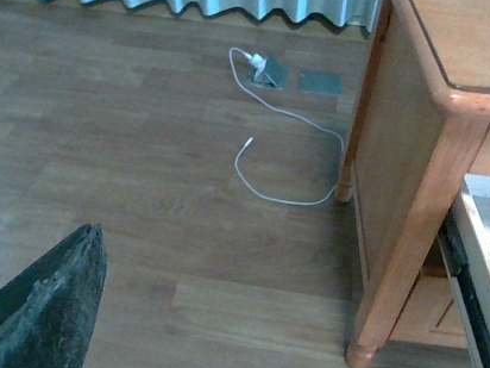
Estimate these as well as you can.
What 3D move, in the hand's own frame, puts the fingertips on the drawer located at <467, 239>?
Right by 197 mm, down by 225 mm and forward by 261 mm.

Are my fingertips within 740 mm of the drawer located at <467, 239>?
Yes.

